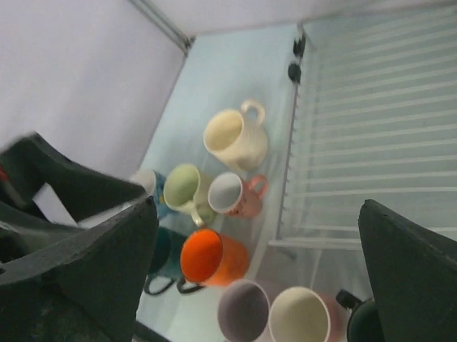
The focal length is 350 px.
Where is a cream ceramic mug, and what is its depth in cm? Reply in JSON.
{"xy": [237, 141], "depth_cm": 62.1}
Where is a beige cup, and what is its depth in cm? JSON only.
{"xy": [188, 182], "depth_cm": 67.4}
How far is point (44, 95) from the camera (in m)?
0.744
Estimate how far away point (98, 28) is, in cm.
82.0
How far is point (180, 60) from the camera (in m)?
1.025
